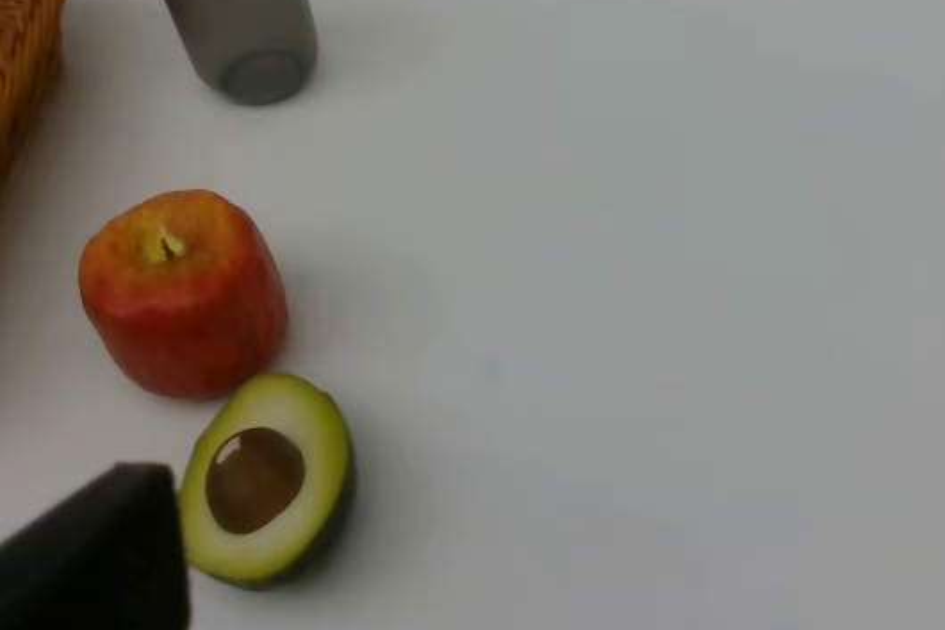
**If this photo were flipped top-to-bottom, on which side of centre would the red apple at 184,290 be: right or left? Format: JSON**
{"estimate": "left"}

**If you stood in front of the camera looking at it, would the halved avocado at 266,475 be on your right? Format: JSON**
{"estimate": "yes"}

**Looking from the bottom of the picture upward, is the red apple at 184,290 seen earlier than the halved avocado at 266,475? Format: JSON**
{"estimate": "no"}

